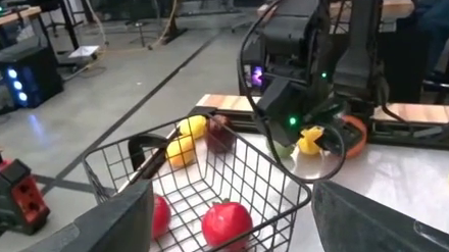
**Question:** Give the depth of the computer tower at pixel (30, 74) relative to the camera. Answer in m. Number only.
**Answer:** 3.25

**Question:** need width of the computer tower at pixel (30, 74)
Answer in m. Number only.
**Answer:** 0.52

